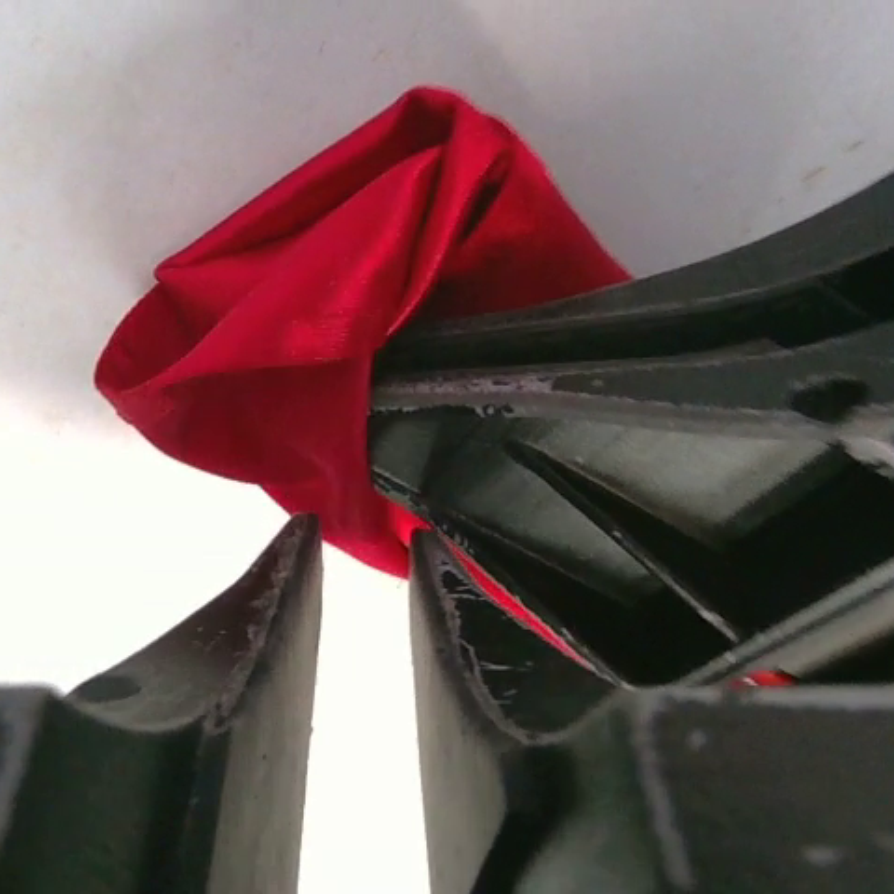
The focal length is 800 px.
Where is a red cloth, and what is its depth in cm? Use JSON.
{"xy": [418, 224], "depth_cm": 13.1}
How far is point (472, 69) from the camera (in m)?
0.15
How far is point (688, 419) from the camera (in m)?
0.11
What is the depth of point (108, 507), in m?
0.17
